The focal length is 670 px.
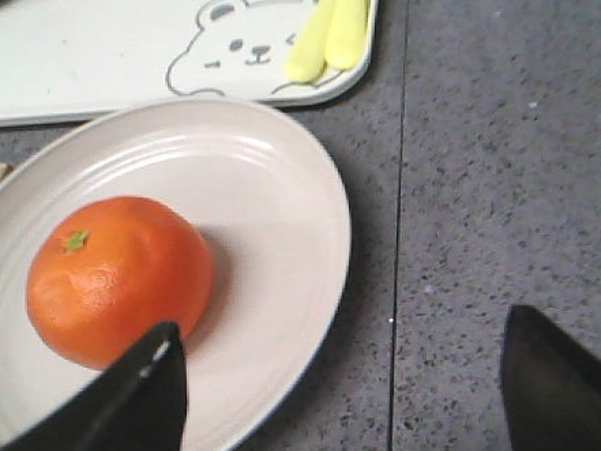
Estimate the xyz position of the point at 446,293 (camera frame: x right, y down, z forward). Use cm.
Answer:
(6.0, 2.8, 27.7)

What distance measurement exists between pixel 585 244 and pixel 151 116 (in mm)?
224

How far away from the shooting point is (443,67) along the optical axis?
0.351 meters

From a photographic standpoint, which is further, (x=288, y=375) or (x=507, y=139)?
(x=507, y=139)

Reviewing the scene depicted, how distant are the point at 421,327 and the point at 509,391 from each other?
0.162m

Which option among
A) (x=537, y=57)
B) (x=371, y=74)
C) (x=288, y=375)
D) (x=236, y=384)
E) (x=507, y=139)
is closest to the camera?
(x=288, y=375)

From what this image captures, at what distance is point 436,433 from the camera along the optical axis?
247 mm

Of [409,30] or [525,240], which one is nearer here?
[525,240]

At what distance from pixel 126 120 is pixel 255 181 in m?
0.083

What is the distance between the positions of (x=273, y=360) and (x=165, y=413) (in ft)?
0.578

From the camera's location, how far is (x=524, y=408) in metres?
0.103

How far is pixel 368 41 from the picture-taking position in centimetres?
35.7

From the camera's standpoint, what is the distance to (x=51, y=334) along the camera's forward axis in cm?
26.6

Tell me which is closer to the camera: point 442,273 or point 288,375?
point 288,375

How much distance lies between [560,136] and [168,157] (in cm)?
19.8

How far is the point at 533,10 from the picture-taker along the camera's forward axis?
358mm

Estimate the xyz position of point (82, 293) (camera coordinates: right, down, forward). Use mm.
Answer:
(-80, 25, 256)

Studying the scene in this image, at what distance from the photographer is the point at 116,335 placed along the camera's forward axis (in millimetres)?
260

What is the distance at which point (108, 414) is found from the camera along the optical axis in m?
0.086

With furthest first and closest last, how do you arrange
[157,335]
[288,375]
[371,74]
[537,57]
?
[371,74] > [537,57] > [288,375] > [157,335]

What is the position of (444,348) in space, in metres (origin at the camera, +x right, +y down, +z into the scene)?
(0.057, 0.048, 0.264)

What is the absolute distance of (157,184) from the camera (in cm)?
35.2

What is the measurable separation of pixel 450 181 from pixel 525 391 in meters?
0.214
